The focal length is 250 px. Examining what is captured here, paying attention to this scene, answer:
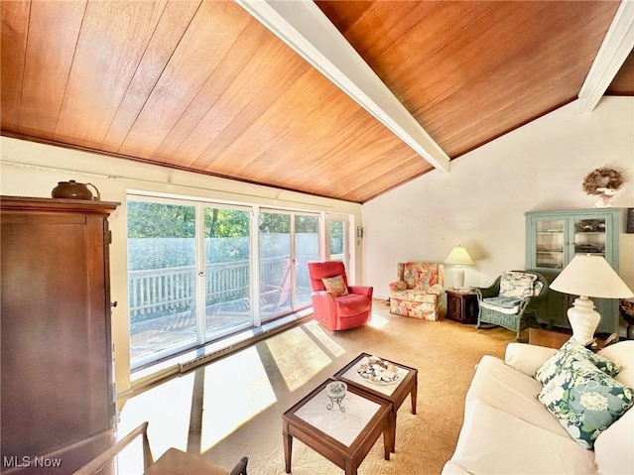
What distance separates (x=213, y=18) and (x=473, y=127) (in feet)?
11.7

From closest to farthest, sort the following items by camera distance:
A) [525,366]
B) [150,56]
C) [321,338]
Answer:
[150,56], [525,366], [321,338]

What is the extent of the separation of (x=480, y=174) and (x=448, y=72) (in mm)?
2590

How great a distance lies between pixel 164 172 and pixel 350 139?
2039mm

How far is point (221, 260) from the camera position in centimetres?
330

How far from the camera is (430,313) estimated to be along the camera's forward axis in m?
4.09

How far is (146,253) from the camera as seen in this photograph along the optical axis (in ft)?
8.53

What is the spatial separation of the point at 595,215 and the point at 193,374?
201 inches

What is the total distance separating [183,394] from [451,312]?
3.87m

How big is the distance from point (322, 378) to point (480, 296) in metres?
2.73

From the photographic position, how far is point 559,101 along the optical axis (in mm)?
3551

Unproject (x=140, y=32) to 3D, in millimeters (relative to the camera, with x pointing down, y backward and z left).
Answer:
(-1070, -1316, 921)

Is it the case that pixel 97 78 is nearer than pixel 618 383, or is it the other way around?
pixel 618 383

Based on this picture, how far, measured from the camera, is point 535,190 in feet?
12.7

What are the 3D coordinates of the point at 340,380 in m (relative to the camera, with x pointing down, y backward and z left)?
(1.01, -1.79, -0.17)

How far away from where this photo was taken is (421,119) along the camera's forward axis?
310 centimetres

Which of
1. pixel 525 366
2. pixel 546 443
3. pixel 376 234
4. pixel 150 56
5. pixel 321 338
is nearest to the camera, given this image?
pixel 546 443

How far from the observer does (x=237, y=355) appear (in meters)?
2.92

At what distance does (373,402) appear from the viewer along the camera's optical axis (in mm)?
1561

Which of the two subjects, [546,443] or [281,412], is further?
[281,412]

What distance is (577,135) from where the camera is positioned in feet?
11.8

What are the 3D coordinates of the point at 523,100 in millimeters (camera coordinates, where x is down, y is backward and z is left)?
(-1735, -3193, -2614)

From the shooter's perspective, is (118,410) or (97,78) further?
(118,410)
